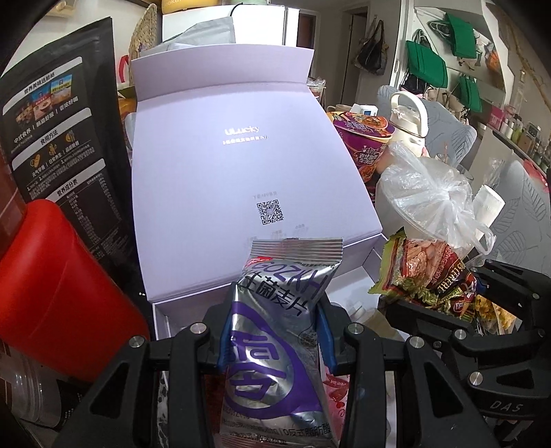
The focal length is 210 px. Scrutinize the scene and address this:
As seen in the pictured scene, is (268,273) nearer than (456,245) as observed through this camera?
Yes

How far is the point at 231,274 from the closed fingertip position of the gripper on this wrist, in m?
0.038

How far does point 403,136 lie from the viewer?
0.309 m

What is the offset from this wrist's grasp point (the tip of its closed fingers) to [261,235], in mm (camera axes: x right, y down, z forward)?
(-10, -33, 34)

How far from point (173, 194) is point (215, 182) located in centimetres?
3.7

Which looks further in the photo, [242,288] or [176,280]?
[176,280]

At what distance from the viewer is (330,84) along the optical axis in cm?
248.5

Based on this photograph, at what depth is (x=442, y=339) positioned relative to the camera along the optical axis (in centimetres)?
6.9

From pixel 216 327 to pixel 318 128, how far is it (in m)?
0.219

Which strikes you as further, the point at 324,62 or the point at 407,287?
the point at 324,62

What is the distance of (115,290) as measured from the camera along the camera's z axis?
0.127m

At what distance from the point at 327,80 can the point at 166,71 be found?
327.9 centimetres

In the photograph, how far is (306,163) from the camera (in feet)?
0.638

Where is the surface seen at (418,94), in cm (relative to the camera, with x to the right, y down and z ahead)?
(118.9, -114.7, 115.9)

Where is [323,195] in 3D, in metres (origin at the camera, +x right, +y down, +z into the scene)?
(0.046, -0.035, 0.189)

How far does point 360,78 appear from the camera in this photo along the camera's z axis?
169.7 centimetres

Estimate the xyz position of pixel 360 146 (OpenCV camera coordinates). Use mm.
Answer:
(141, -143, 307)

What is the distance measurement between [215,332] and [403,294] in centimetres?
9.8

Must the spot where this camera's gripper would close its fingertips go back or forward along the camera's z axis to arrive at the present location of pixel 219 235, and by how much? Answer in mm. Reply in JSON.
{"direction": "forward", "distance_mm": 26}

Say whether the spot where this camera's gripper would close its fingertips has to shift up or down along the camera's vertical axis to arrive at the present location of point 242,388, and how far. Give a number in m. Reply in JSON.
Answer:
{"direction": "down", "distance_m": 0.028}

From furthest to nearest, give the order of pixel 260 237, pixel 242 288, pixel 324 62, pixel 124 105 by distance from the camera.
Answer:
pixel 324 62
pixel 124 105
pixel 260 237
pixel 242 288

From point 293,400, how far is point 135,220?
16.2 centimetres

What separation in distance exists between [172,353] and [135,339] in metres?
0.021

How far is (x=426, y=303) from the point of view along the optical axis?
0.093 meters

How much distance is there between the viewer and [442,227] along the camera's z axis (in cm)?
16.5

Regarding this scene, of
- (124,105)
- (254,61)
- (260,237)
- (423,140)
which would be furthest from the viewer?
(423,140)

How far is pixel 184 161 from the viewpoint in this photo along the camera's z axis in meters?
0.166
